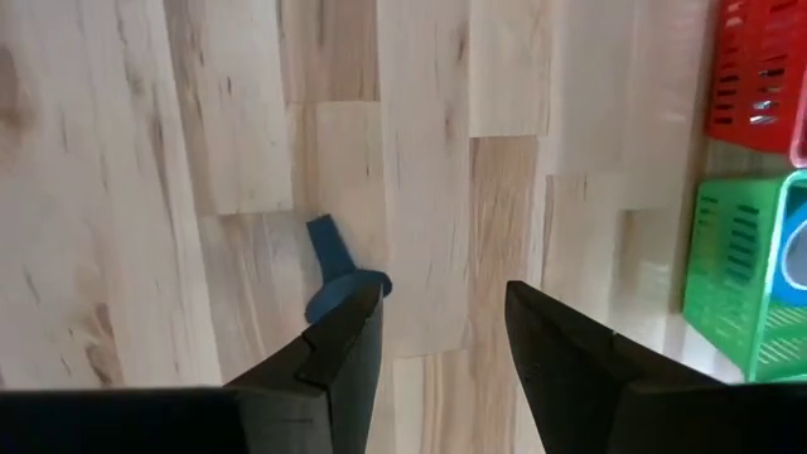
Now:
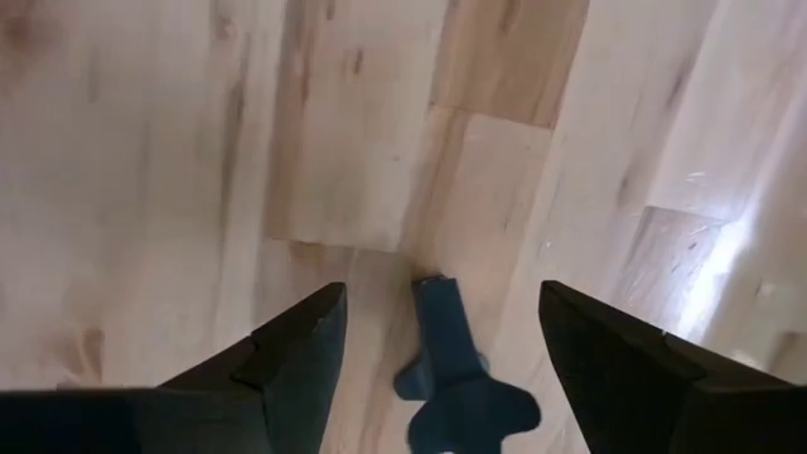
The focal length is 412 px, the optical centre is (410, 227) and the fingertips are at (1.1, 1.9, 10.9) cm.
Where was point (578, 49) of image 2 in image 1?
[378, 41]
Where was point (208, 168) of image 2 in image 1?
[149, 178]
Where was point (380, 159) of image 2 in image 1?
[262, 147]
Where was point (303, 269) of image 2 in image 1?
[232, 233]
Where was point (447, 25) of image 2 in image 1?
[281, 50]
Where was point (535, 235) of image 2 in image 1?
[392, 176]
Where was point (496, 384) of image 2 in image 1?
[361, 272]
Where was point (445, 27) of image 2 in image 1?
[281, 51]
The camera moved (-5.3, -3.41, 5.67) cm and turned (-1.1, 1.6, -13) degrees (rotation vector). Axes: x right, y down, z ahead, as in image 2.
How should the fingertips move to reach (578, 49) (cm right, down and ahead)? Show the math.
In image 1: (378, 41)
Lens distortion: small
Corrected for the turn = (378, 41) rotated by (1.1, -1.6, 13) degrees = (410, 27)
Shift in x = 410 - 578 = -168 px
Pixels from centre = 410 - 410 = 0 px
Depth = (focal length · move right - pixels from centre · move ahead) / shift = (412 · (-5.3) - 0 · 5.67) / (-168) = (-2183.6 - 0) / (-168) = -2183.6 / (-168) = 13.0 cm
Right of the camera = (x - centre x) · depth / focal length = (578 - 410) · 13.0 / 412 = 5.3 cm
Down from the camera = (y - centre y) · depth / focal length = (49 - 227) · 13.0 / 412 = -5.6 cm
Offset = (right, down, depth) - fingertips = (5.3, -5.6, 13.0) - (1.1, 1.9, 10.9) = (4.2, -7.5, 2.1) cm
Between the fingers? no
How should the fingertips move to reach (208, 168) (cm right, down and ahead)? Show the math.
In image 1: (149, 178)
Lens distortion: small
Corrected for the turn = (149, 178) rotated by (1.1, -1.6, 13) degrees = (151, 109)
Shift in y = 109 - 168 = -59 px
Pixels from centre = 109 - 227 = -118 px
Depth = (focal length · move down - pixels from centre · move ahead) / shift = (412 · (-3.41) - (-118) · 5.67) / (-59) = (-1404.92 - (-669.06)) / (-59) = -735.86 / (-59) = 12.5 cm
Right of the camera = (x - centre x) · depth / focal length = (208 - 410) · 12.5 / 412 = -6.1 cm
Down from the camera = (y - centre y) · depth / focal length = (168 - 227) · 12.5 / 412 = -1.8 cm
Offset = (right, down, depth) - fingertips = (-6.1, -1.8, 12.5) - (1.1, 1.9, 10.9) = (-7.2, -3.7, 1.6) cm
Between the fingers? no
